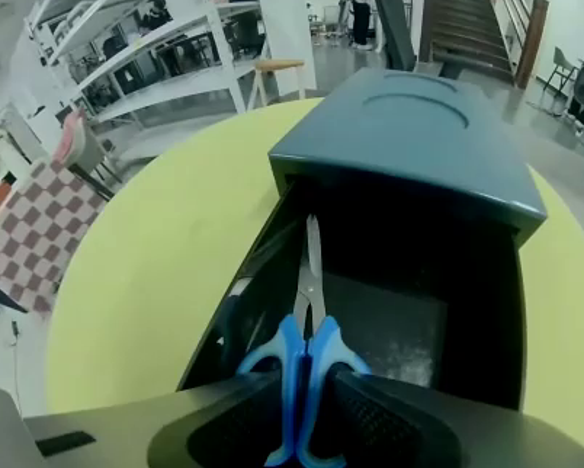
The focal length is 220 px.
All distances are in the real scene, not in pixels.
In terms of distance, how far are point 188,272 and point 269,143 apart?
19.4cm

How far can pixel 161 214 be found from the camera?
244 millimetres

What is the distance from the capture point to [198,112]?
200.5 cm

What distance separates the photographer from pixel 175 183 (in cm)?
27.6

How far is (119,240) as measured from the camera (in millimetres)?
236

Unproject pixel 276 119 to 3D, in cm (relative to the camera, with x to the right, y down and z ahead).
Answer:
(-2.6, -18.0, 33.1)

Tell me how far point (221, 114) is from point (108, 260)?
77.60 inches

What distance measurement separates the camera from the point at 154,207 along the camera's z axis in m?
0.257

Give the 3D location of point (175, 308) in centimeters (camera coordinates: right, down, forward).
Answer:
(-9.9, 6.0, 16.6)

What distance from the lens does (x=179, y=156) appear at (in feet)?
1.061

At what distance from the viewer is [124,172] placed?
2076mm

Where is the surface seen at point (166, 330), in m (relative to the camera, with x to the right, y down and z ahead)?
(-0.104, 0.076, 0.156)

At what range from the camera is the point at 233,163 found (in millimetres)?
274

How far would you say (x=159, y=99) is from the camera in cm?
127.1
